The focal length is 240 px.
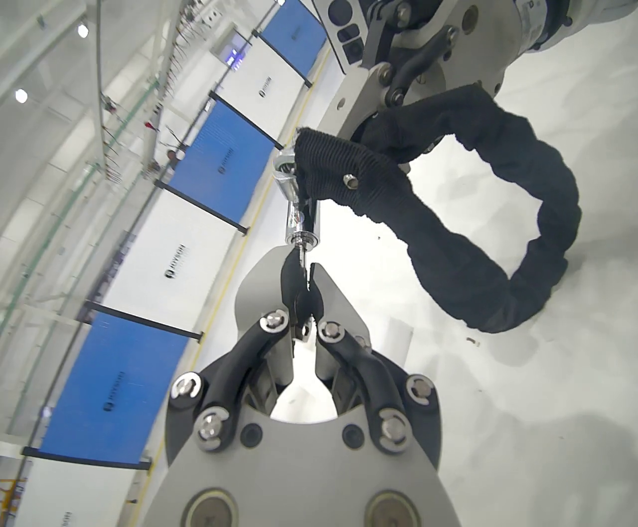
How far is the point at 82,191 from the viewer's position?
4.390 meters

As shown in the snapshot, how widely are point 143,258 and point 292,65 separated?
11.857 ft

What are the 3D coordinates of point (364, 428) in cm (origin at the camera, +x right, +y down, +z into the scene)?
(1.6, 4.2, 6.1)

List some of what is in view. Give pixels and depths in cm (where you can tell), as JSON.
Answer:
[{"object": "chrome cylinder", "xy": [299, 219], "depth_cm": 13.0}, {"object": "black-headed key", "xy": [303, 300], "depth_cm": 12.1}, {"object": "black fabric sleeve", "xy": [498, 280]}]

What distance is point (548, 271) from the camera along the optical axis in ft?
0.588

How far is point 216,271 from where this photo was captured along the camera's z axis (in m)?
2.875

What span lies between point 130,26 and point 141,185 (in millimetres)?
2748

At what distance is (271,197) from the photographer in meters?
3.026

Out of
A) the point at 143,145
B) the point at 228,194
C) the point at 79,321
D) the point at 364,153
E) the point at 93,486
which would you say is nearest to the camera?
the point at 364,153

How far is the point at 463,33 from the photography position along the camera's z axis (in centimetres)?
10.2

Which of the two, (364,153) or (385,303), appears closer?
(364,153)

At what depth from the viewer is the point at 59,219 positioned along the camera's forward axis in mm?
4023

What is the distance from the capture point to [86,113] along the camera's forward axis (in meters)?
3.988

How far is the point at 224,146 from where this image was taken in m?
2.990

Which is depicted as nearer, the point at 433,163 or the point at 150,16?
the point at 433,163

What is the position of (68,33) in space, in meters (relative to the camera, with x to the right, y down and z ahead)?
(-3.434, -3.376, 2.884)

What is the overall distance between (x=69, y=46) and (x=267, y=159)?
345.8 centimetres

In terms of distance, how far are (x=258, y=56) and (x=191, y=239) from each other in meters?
2.911
